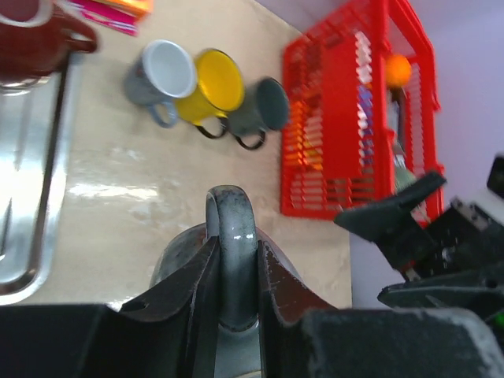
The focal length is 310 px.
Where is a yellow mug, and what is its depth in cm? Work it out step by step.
Location: (219, 94)
Edge pixels: (194, 125), (230, 58)
Apparent size = √((230 - 194)² + (125 - 58)²) = 76 px
True size ≈ 11.2 cm
Depth = focal length × true size / apparent size = 310 × 11.2 / 76 = 45.7 cm
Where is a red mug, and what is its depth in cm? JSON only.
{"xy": [37, 31], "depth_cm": 27.8}
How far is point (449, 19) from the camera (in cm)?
71.4
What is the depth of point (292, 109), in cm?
63.8
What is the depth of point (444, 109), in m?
0.753
